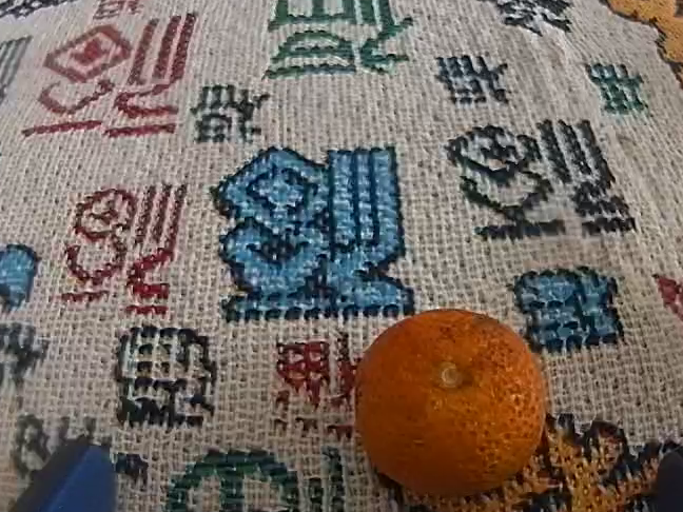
(1) Tell me the width of the small orange mandarin in the real world.
Solution: About 3.1 cm, judging by the image.
